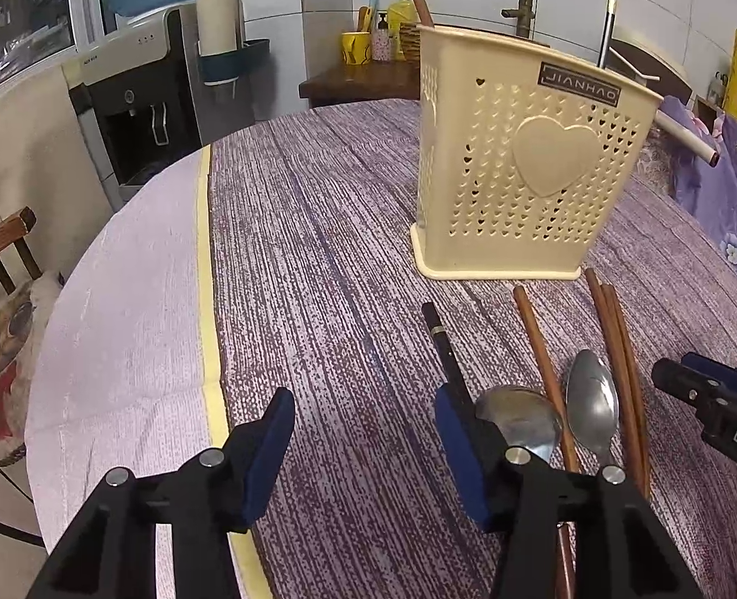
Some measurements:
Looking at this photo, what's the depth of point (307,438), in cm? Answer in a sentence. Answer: The depth of point (307,438) is 15.3 centimeters.
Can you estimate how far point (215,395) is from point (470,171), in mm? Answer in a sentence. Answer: The segment joining point (470,171) and point (215,395) has a length of 182 millimeters.
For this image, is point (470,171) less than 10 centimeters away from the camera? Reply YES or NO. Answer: NO
